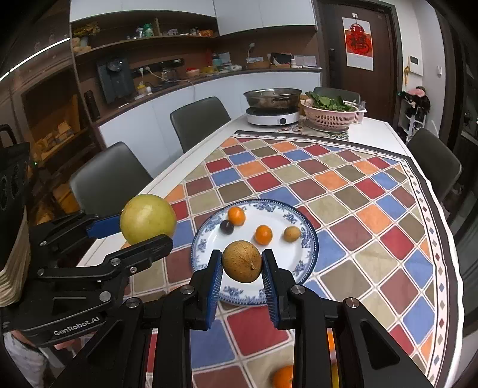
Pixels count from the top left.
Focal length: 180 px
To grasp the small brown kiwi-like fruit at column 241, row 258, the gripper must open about 24 mm.
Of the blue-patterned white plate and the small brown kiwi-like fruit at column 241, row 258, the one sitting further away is the blue-patterned white plate.
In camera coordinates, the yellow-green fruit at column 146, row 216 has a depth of 125 mm.
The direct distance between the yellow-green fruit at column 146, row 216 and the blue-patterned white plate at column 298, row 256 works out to 239 mm.
